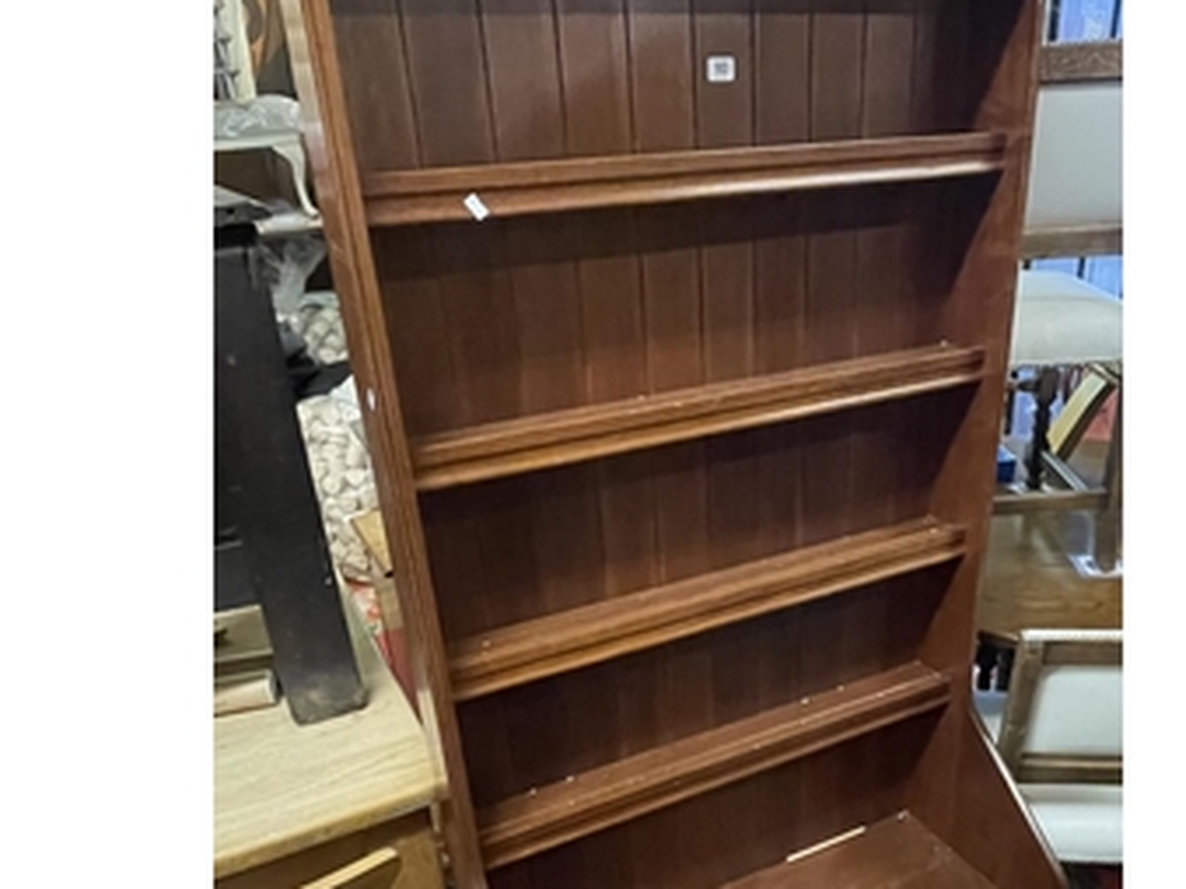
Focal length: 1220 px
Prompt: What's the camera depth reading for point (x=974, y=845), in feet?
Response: 7.4 ft

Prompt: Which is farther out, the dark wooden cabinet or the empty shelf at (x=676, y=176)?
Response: The dark wooden cabinet

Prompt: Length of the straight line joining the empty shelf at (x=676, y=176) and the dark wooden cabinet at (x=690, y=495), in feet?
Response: 1.6 ft

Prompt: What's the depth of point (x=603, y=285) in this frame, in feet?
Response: 5.6 ft

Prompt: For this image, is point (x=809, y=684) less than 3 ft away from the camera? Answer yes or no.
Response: No

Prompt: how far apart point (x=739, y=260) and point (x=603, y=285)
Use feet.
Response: 0.7 ft

